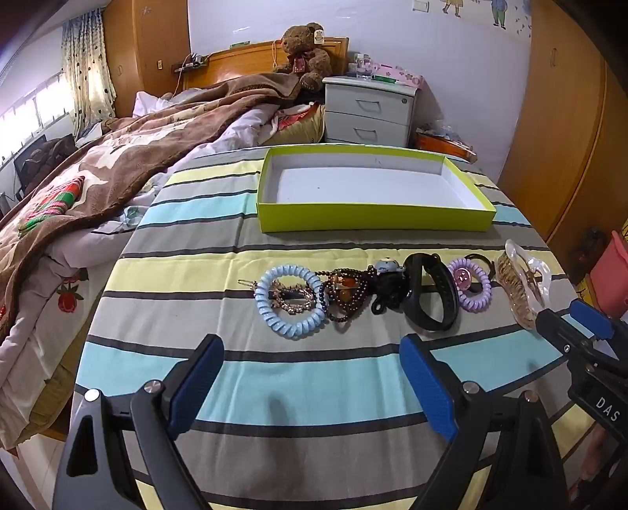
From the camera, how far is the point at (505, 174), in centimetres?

98.2

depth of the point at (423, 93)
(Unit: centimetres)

97.9

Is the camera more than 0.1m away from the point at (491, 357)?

Yes

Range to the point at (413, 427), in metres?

0.120

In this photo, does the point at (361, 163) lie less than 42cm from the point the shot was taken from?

Yes

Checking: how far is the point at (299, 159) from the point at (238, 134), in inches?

16.4

